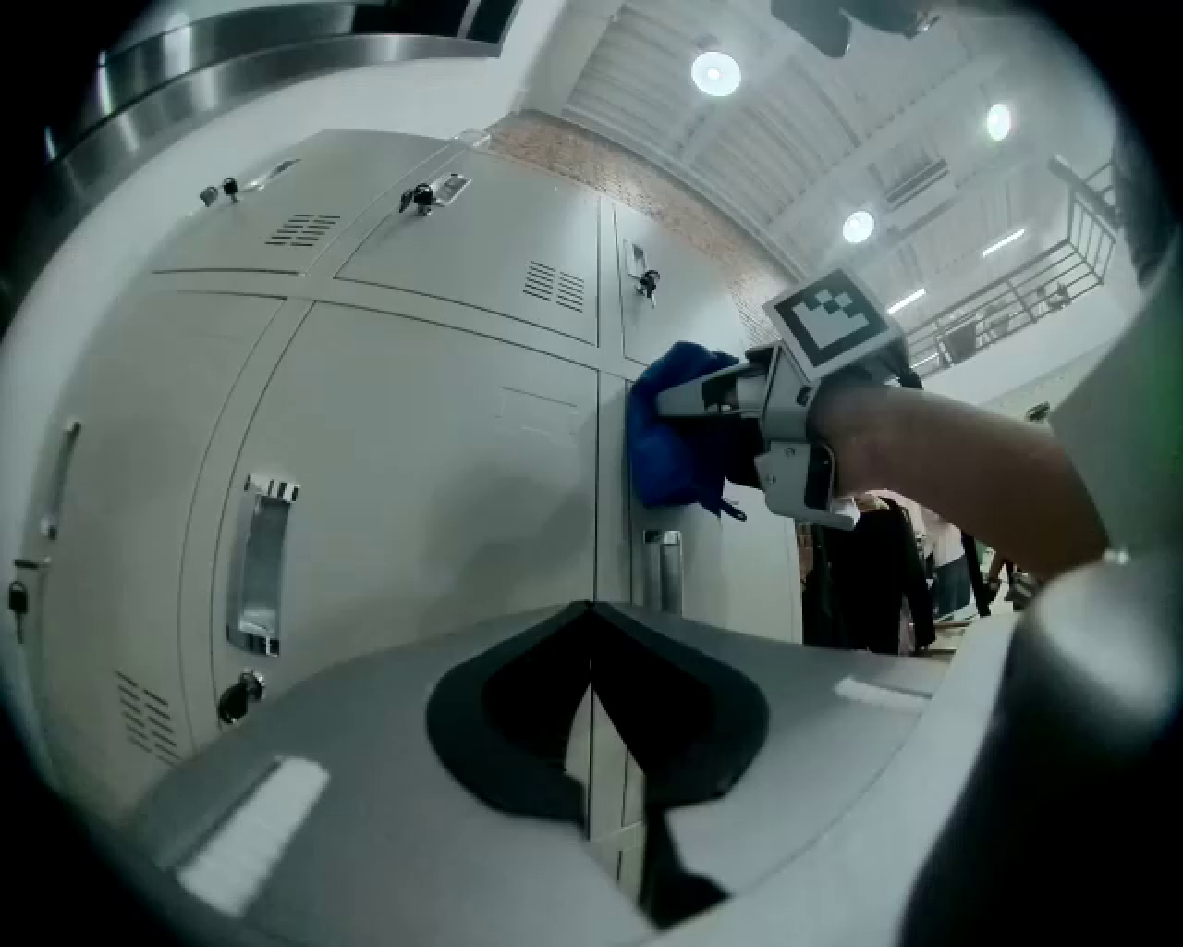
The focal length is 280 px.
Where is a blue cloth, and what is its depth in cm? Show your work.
Location: (679, 465)
Edges: (626, 433), (732, 429)
Apparent span = √((732 − 626)² + (433 − 429)²) = 106 px
True span ≈ 8.8 cm
Distance = focal length × true span ÷ apparent span = 280 × 8.8 ÷ 106 = 23.2 cm
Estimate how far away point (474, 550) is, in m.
0.17
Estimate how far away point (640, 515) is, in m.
0.23
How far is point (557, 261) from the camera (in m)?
0.29
